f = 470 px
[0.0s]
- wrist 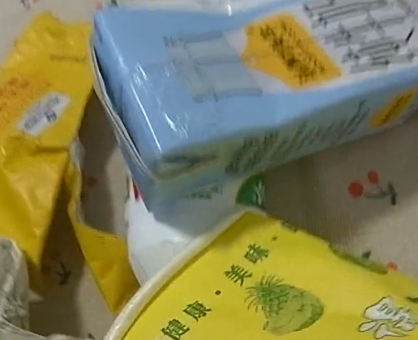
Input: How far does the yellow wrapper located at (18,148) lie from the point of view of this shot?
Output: roughly 162 millimetres
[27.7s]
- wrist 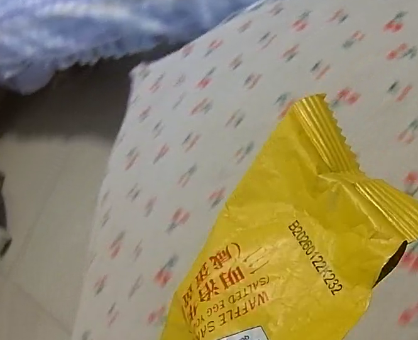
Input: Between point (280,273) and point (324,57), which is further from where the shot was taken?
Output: point (324,57)
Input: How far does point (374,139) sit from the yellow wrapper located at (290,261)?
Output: roughly 176 millimetres
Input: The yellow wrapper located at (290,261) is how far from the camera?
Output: roughly 86 millimetres
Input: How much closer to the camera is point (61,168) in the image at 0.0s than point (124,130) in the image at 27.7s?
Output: 268 millimetres
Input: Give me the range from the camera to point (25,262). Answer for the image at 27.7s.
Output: roughly 1025 millimetres
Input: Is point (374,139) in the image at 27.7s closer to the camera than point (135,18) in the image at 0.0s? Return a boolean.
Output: false
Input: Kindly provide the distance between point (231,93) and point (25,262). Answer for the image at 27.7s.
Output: roughly 861 millimetres
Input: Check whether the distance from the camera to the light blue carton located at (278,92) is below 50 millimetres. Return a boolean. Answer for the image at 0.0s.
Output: false
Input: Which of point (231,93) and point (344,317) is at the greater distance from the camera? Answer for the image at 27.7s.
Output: point (231,93)
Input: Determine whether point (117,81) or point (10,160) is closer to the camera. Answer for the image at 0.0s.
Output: point (117,81)
